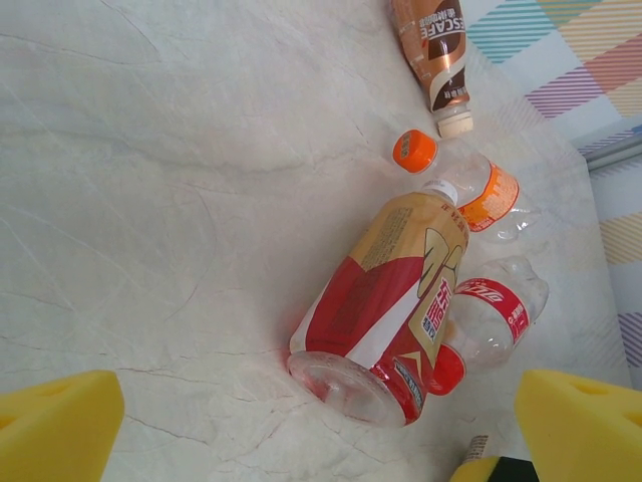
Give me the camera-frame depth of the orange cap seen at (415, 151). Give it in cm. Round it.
30 cm
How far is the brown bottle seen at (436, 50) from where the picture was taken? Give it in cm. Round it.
36 cm
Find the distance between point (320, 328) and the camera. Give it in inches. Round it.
8 in
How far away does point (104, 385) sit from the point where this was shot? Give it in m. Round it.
0.09 m
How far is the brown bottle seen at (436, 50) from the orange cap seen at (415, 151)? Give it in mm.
132 mm
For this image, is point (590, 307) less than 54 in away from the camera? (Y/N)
Y
